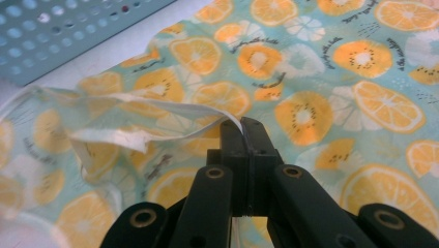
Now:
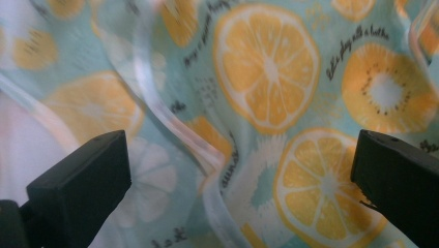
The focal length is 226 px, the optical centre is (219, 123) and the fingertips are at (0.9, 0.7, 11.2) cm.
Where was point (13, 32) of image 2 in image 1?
[31, 184]
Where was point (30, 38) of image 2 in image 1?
[43, 183]
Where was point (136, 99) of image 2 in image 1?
[112, 214]
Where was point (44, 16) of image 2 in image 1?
[49, 162]
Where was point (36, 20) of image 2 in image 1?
[45, 168]
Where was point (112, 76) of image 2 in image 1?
[96, 195]
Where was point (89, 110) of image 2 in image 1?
[82, 226]
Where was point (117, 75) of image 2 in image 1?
[100, 195]
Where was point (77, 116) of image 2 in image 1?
[73, 233]
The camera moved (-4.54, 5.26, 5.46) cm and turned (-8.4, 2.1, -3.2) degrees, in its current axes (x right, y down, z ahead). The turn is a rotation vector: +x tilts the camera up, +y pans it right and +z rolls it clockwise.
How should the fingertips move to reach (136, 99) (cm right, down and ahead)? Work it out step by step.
In image 1: (112, 214)
Lens distortion: small
Without the rotation = (112, 214) rotated by (8.4, -2.1, 3.2) degrees = (103, 173)
Shift in y = 173 - 99 = 74 px
Pixels from centre = 173 - 123 = 50 px
Depth = (focal length * move down - pixels from centre * move ahead) / shift = (226 * 5.26 - 50 * 5.46) / 74 = (1188.76 - 273) / 74 = 915.76 / 74 = 12.4 cm
Right of the camera = (x - centre x) * depth / focal length = (136 - 219) * 12.4 / 226 = -4.6 cm
Down from the camera = (y - centre y) * depth / focal length = (99 - 123) * 12.4 / 226 = -1.3 cm
Offset = (right, down, depth) - fingertips = (-4.6, -1.3, 12.4) - (0.9, 0.7, 11.2) = (-5.5, -2.0, 1.2) cm
Between the fingers? no
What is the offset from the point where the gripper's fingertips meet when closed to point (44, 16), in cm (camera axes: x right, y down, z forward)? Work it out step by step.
In image 1: (49, 162)
Lens distortion: small
Without the rotation = (49, 162) rotated by (8.4, -2.1, 3.2) degrees = (37, 119)
Shift in y = 119 - 16 = 103 px
Pixels from centre = 119 - 123 = -4 px
Depth = (focal length * move down - pixels from centre * move ahead) / shift = (226 * 5.26 - (-4) * 5.46) / 103 = (1188.76 - (-21.84)) / 103 = 1210.6 / 103 = 11.8 cm
Right of the camera ~ -9.3 cm
Down from the camera ~ -5.7 cm
Offset = (right, down, depth) - fingertips = (-9.3, -5.7, 11.8) - (0.9, 0.7, 11.2) = (-10.2, -6.4, 0.6) cm
Between the fingers? no
